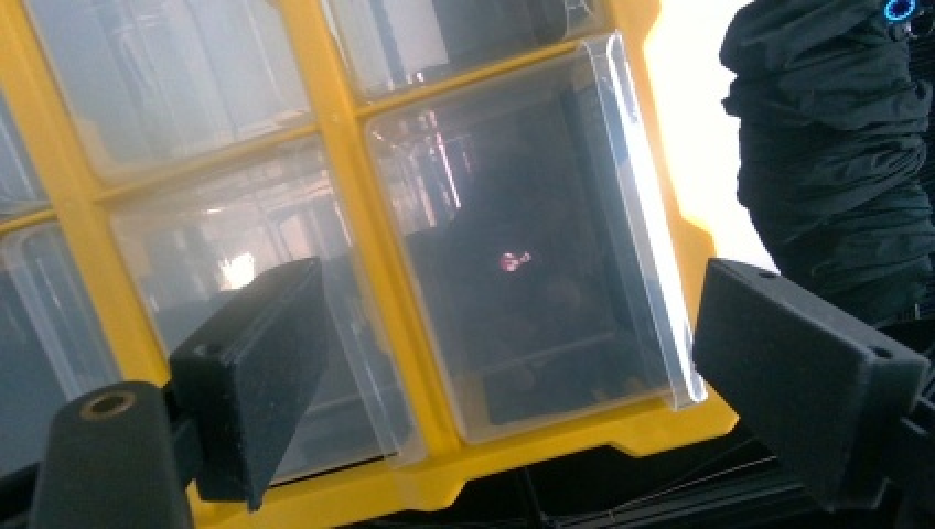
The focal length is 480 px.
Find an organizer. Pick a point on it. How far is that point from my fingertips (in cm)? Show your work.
Where the fingertips would meet: at (504, 291), depth ~ 11.2 cm
Organizer: at (517, 175), depth ~ 15.4 cm
Ahead = object depth - fingertip depth = 15.4 - 11.2 = 4.2 cm
Right of the fingertips ~ 0.7 cm
Down from the fingertips ~ -3.5 cm
Straight-line distance = sqrt(ahead**2 + right**2 + down**2) = sqrt(4.2**2 + 0.7**2 + (-3.5)**2) = 5.5 cm
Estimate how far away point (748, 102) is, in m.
1.343
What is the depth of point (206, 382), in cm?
6.7
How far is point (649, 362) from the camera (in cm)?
15.8
